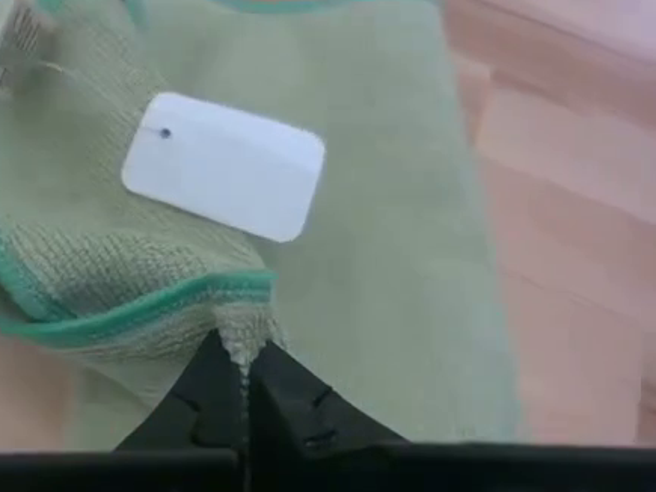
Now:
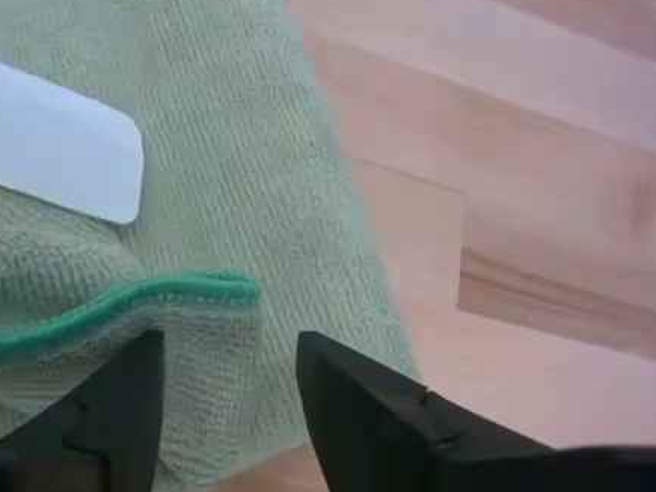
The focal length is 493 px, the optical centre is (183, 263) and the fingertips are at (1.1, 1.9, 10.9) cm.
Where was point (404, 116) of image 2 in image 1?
[583, 247]
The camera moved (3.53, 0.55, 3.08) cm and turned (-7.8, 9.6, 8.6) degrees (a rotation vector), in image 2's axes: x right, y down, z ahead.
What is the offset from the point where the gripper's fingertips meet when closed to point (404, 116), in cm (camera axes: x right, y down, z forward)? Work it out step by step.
In image 1: (583, 247)
Lens distortion: too large to triangulate
Estimated depth ≈ 18.0 cm
Right of the camera = (x - centre x) · depth / focal length = (404 - 183) · 18.0 / 493 = 8.1 cm
Down from the camera = (y - centre y) · depth / focal length = (116 - 263) · 18.0 / 493 = -5.4 cm
Offset = (right, down, depth) - fingertips = (8.1, -5.4, 18.0) - (1.1, 1.9, 10.9) = (7.0, -7.3, 7.1) cm
Would closing now pinch that exact spot? no
